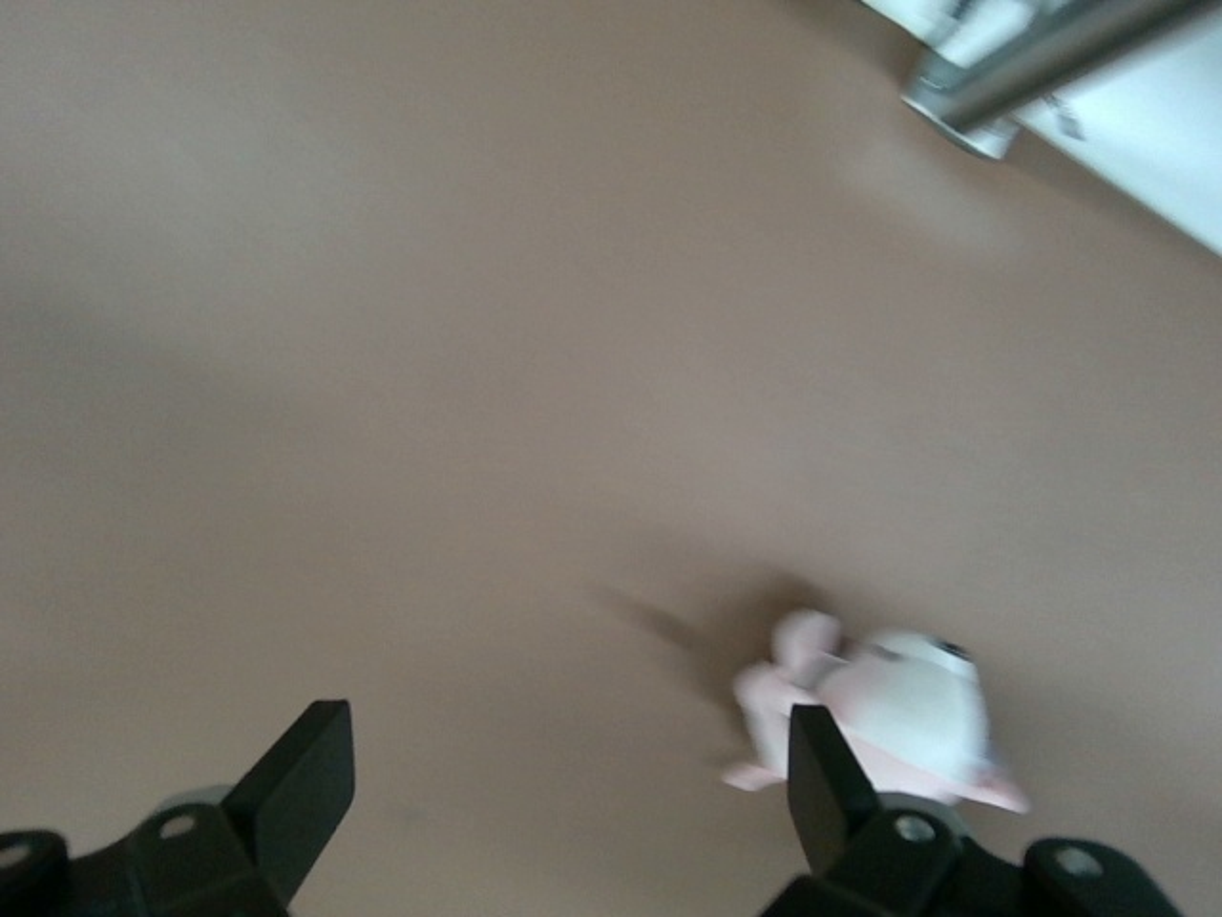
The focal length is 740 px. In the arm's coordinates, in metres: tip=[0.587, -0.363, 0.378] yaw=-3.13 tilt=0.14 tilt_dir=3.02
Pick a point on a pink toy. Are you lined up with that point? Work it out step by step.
Pink toy: pixel (905, 702)
Going straight down, the gripper lands at: (529, 499)
Gap right in the picture ≈ 0.212 m
Gap up in the picture ≈ -0.105 m
Picture right, in the arm's axes = (cos(yaw), sin(yaw)) = (cos(-3.13), sin(-3.13)) = (-1.000, -0.012)
Picture up, in the arm's axes = (-sin(yaw), cos(yaw)) = (0.012, -1.000)
Move = gap right × picture right + gap up × picture up = 0.212 × (-1.000, -0.012) + (-0.105) × (0.012, -1.000) = (-0.213, 0.102) m
Goal = tip + move = (0.587, -0.363) + (-0.213, 0.102) = (0.374, -0.261) m
Distance to move = √((-0.213)² + 0.102²) = 0.236 m
Lined up (within 0.02 m)? 0.236 ≥ 0.02, so no
